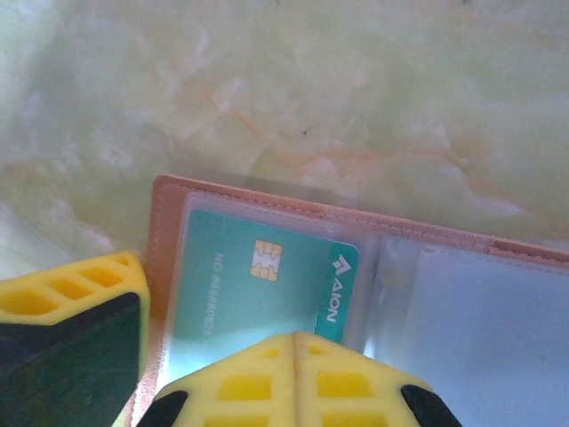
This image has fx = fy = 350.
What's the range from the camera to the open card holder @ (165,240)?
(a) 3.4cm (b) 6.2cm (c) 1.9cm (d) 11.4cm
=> d
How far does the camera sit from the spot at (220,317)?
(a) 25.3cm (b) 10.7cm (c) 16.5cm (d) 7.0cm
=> b
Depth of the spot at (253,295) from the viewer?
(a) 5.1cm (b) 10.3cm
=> b
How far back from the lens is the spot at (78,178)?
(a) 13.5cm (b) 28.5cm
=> a
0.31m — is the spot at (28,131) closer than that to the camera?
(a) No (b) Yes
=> b
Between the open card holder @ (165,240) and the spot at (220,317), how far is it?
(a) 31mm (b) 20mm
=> a
